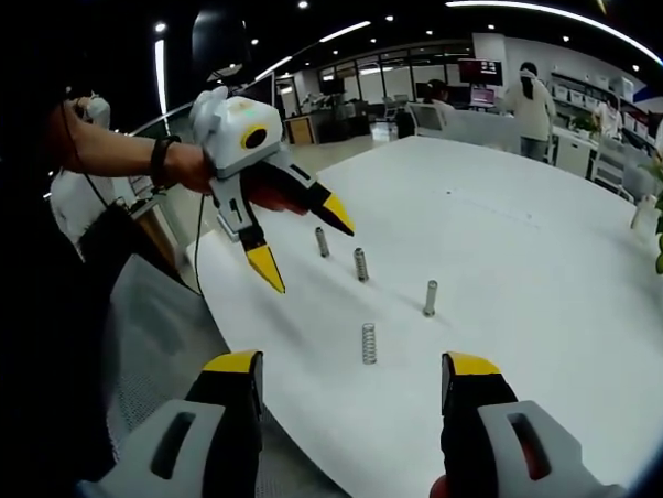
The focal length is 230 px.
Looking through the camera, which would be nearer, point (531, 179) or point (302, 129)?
point (531, 179)

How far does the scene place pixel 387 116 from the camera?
15.556 feet

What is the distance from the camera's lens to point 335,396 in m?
0.222

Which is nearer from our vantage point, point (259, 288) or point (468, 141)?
point (259, 288)

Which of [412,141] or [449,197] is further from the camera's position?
[412,141]

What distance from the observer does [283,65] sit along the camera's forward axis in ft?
15.296

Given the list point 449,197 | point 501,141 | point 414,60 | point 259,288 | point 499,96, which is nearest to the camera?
point 259,288

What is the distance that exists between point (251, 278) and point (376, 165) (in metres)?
0.592

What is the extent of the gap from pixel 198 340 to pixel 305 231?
0.313 meters

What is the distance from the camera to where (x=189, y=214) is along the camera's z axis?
306.2 centimetres

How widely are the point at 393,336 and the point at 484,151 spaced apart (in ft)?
3.097

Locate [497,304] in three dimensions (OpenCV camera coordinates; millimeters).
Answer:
(229, 77, 258)

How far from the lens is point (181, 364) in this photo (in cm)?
25.0

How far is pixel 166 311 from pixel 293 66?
667.9 centimetres

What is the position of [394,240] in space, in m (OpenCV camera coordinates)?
(0.117, -0.016, 0.420)

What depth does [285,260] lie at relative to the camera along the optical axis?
1.451ft

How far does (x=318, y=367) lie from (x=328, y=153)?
4.122 m

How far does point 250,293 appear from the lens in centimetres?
38.8

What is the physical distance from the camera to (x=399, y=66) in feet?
14.153

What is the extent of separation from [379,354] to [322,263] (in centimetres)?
20.0

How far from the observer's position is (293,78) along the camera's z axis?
4.932 meters

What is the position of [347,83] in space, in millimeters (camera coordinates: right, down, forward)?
(333, -4277, 4905)

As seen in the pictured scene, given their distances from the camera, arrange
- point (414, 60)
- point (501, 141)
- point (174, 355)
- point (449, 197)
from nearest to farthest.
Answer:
point (174, 355) < point (449, 197) < point (501, 141) < point (414, 60)
